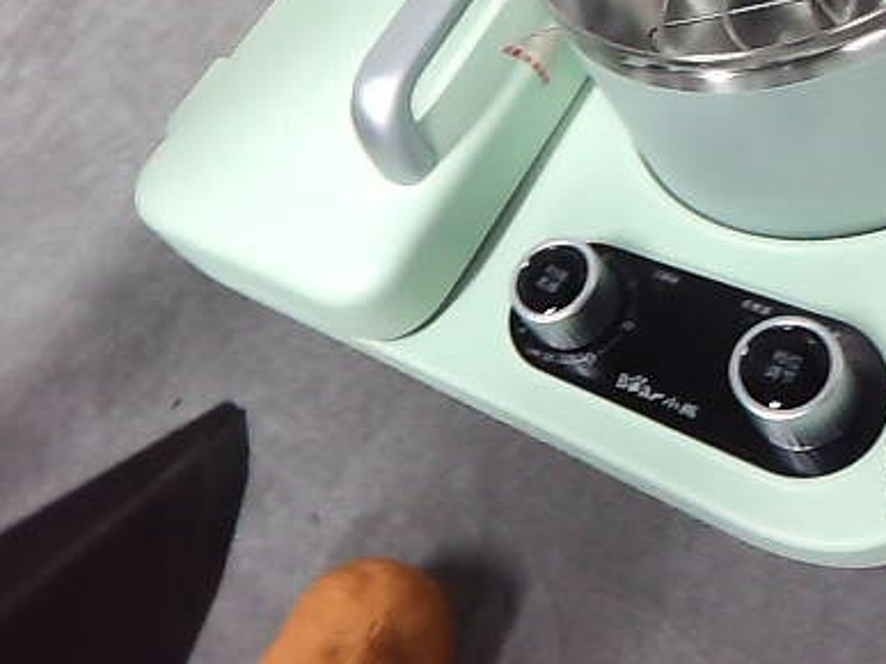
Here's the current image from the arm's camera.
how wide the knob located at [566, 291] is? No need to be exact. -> Just about 3 cm.
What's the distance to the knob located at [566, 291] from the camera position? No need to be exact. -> 34 cm or so.
